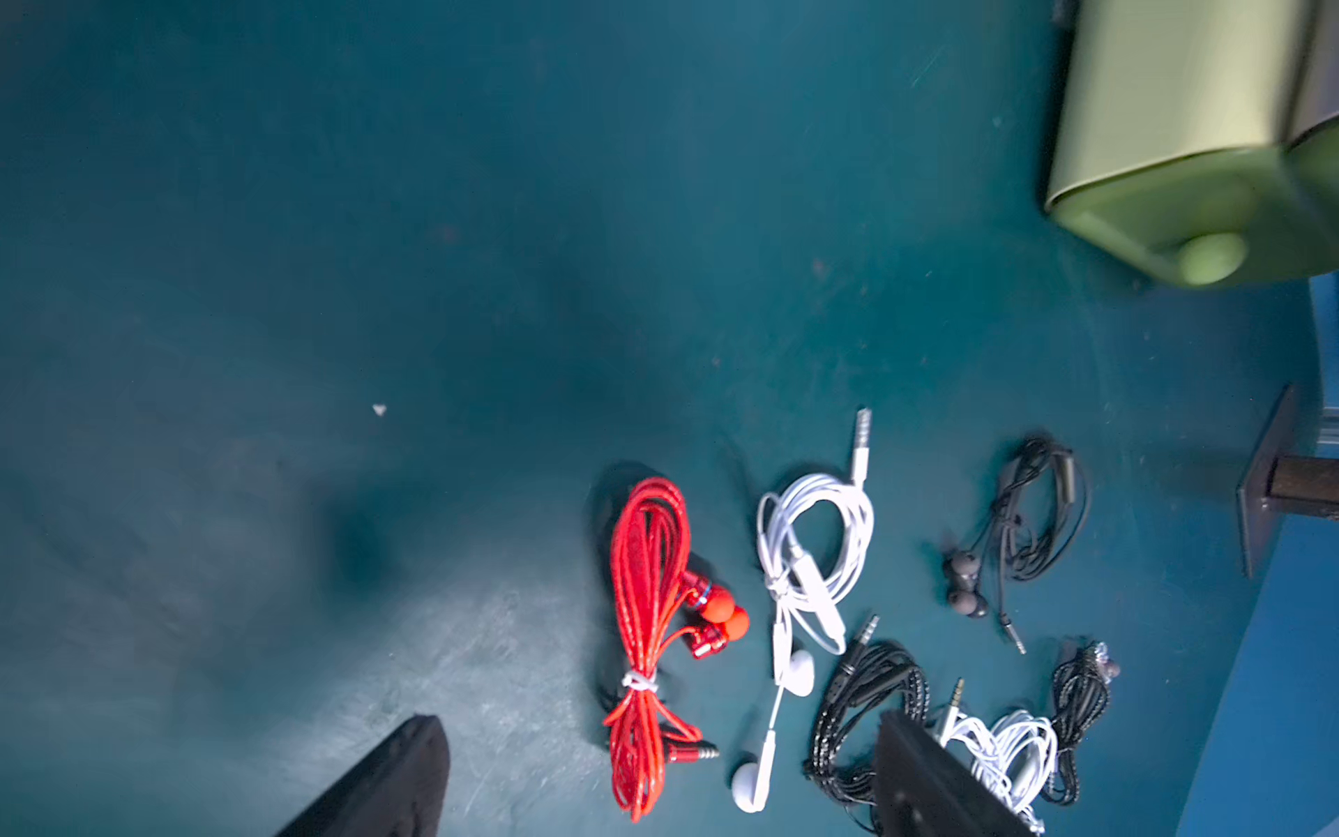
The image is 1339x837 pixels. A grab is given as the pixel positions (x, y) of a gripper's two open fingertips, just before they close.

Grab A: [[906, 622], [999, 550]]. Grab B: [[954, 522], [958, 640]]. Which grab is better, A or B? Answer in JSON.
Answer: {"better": "B", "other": "slips"}

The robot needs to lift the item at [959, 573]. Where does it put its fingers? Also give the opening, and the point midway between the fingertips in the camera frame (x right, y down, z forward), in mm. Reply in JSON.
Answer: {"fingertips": [[939, 515], [978, 638]], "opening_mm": 83, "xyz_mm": [150, 64, 236]}

